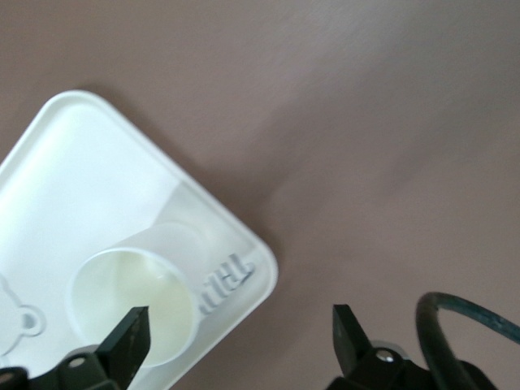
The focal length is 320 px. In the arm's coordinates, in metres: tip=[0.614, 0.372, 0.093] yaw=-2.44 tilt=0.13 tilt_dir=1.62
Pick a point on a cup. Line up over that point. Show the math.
Cup: pixel (154, 270)
Spot straight below the gripper: (256, 246)
Gap right in the picture ≈ -0.085 m
Gap up in the picture ≈ -0.023 m
Picture right, in the arm's axes = (cos(yaw), sin(yaw)) = (cos(-2.44), sin(-2.44)) = (-0.764, -0.645)
Picture up, in the arm's axes = (-sin(yaw), cos(yaw)) = (0.645, -0.764)
Move = gap right × picture right + gap up × picture up = -0.085 × (-0.764, -0.645) + (-0.023) × (0.645, -0.764) = (0.050, 0.072) m
Target = tip + move = (0.614, 0.372) + (0.050, 0.072) = (0.664, 0.444) m
Distance to move = √(0.050² + 0.072²) = 0.088 m
Lined up before moving (within 0.02 m)? 0.088 ≥ 0.02, so no
